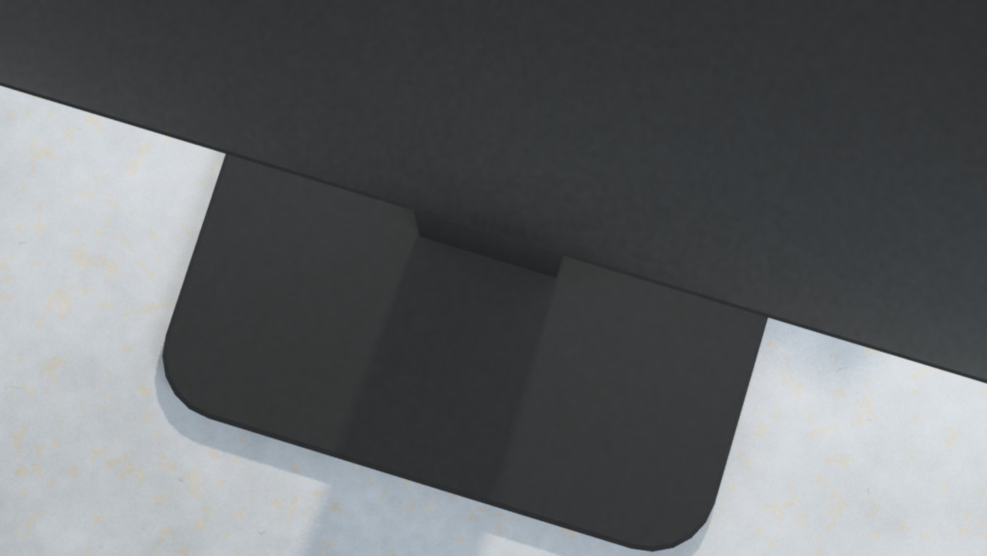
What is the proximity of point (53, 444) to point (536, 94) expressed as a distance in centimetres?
38.8

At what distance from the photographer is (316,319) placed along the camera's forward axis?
69.3 centimetres

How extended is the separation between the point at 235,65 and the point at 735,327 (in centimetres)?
31.2

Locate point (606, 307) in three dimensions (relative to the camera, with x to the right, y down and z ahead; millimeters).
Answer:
(44, 11, 694)

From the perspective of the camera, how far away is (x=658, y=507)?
2.244 feet

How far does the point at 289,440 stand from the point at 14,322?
11.9 cm

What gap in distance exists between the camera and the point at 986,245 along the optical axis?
37.9 cm

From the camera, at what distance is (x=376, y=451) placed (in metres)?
0.687

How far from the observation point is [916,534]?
693 mm

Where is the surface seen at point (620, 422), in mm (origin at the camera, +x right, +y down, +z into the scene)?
(49, 55, 688)

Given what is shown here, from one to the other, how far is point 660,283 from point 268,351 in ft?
0.621

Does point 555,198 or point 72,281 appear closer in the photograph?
point 555,198

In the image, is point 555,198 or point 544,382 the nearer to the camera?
point 555,198

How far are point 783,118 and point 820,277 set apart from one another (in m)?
0.149

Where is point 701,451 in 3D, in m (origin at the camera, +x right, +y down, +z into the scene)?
(0.079, 0.066, 0.687)

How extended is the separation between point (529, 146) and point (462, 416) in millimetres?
282

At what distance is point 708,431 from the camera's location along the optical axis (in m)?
0.688

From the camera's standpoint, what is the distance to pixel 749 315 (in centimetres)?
69.4

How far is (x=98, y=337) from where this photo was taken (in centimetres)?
70.2

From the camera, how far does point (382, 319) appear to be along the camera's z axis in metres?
0.693

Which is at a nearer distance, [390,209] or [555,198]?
[555,198]
